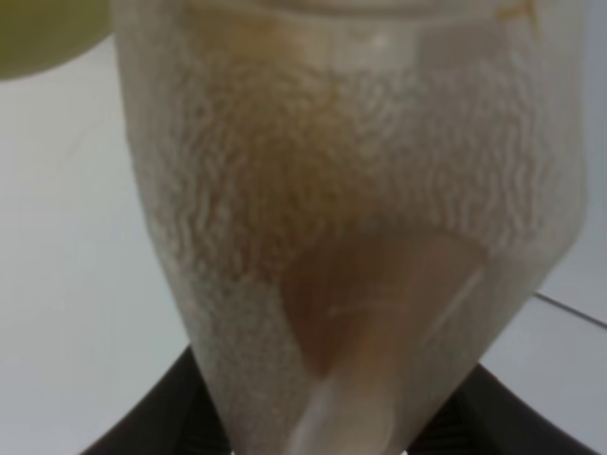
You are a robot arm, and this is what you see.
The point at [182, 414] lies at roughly 82 mm from the camera.
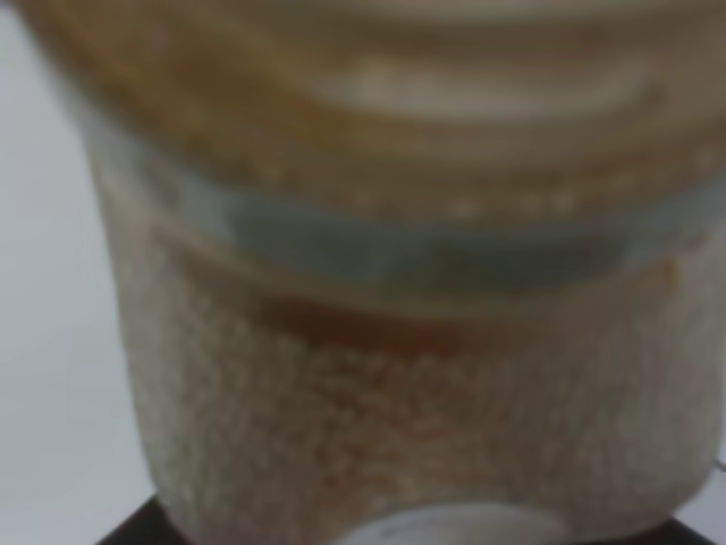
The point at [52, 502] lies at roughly 190 mm from the camera.
